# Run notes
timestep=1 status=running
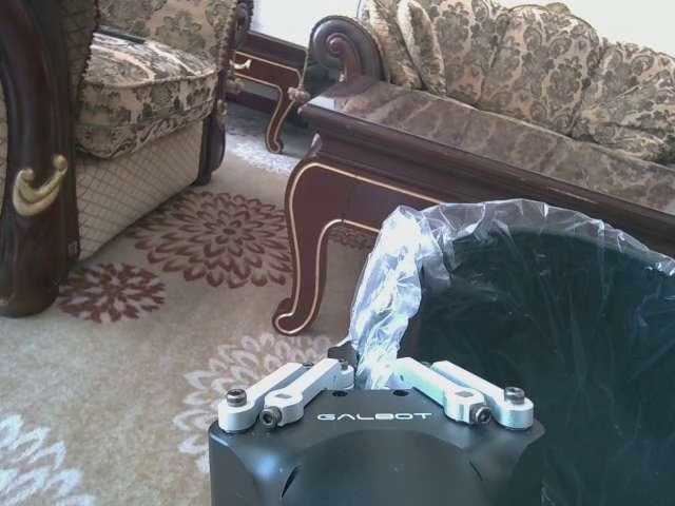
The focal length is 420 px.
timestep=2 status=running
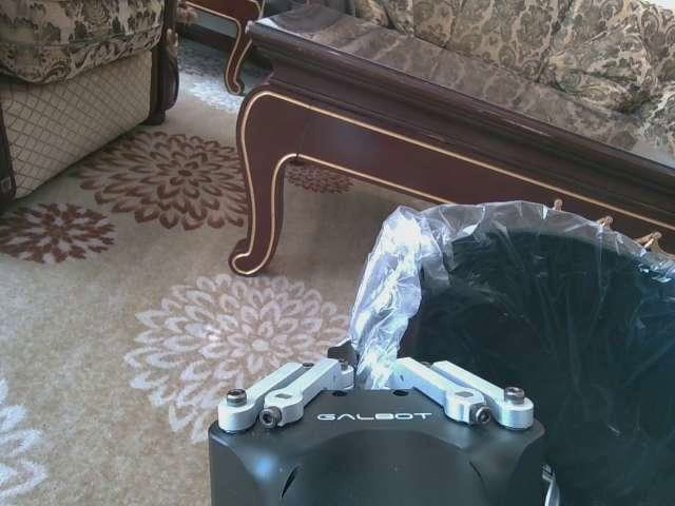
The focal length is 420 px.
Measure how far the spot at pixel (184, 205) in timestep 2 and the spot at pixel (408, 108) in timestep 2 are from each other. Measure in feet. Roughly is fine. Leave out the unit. 2
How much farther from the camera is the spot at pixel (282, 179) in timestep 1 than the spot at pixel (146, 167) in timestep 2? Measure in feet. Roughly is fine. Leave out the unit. 2
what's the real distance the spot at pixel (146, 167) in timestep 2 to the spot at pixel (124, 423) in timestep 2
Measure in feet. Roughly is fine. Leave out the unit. 3
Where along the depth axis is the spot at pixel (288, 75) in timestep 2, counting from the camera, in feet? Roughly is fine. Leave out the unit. 2
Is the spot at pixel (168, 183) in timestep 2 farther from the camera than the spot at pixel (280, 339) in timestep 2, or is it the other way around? spot at pixel (168, 183) in timestep 2
